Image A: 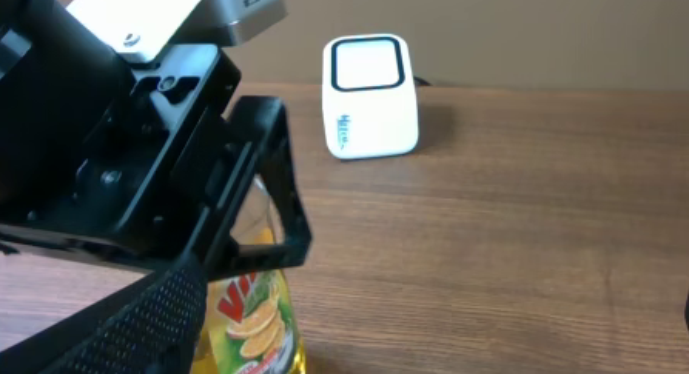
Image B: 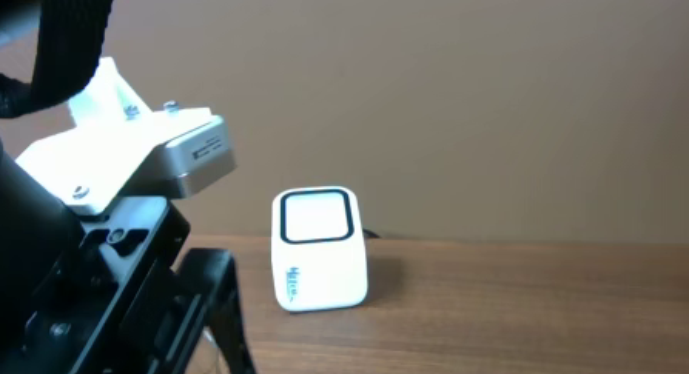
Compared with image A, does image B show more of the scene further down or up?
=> up
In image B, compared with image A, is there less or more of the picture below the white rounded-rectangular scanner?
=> less
